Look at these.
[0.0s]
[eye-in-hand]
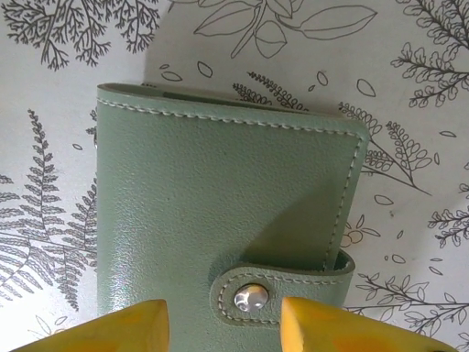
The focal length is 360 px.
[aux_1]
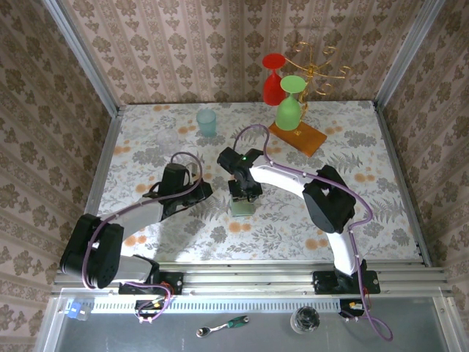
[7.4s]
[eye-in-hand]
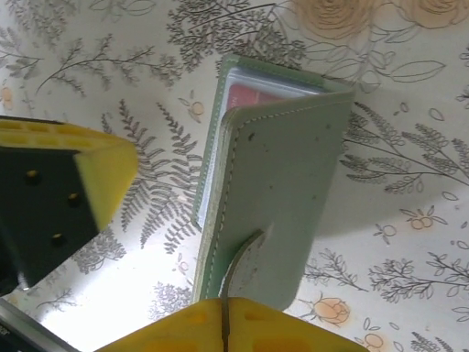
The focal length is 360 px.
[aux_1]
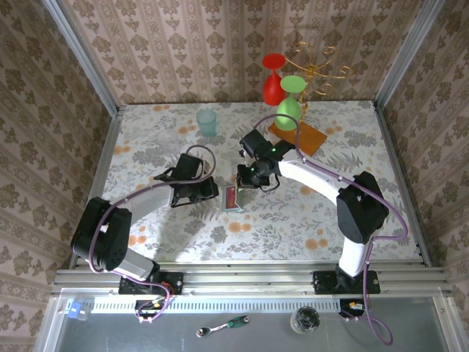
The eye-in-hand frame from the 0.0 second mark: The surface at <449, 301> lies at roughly 5 inches from the camera.
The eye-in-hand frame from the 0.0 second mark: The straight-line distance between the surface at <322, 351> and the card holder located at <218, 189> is 2 inches.
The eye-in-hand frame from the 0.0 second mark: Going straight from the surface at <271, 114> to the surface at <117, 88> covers 2 inches.
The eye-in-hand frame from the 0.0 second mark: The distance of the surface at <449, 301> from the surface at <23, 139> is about 6 inches.
